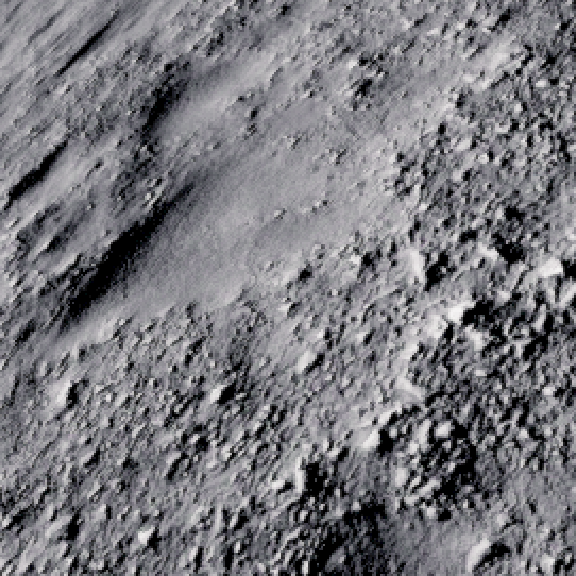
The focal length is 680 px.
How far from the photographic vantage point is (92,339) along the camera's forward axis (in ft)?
10.5

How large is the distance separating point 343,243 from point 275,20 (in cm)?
268

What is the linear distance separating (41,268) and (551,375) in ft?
9.66

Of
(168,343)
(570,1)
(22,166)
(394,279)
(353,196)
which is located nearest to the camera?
(394,279)

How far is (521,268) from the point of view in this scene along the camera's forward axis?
246 centimetres

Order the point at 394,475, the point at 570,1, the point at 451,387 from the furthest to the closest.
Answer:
the point at 570,1 → the point at 451,387 → the point at 394,475

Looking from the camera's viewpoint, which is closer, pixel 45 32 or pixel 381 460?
pixel 381 460

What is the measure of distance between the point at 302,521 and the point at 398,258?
1.13 meters

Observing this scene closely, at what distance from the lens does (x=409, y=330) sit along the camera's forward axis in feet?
8.03

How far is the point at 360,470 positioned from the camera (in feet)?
6.87

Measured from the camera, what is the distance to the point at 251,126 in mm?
4074

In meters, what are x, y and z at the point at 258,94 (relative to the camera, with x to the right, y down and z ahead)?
(-0.22, -1.12, 4.33)

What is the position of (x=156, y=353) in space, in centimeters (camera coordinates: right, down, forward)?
(-59, 29, 292)

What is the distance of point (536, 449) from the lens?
1947 millimetres

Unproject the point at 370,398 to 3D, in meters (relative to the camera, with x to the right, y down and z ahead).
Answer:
(0.26, 0.38, 2.29)

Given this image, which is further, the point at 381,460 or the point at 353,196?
the point at 353,196

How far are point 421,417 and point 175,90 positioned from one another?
3.58 m

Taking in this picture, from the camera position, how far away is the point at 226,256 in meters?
3.24

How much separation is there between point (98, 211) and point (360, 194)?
1.80 m

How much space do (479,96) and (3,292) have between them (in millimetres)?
2746

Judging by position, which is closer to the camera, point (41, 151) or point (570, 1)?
point (570, 1)

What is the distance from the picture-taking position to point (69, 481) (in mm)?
2546

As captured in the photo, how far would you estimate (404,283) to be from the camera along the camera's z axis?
263 cm
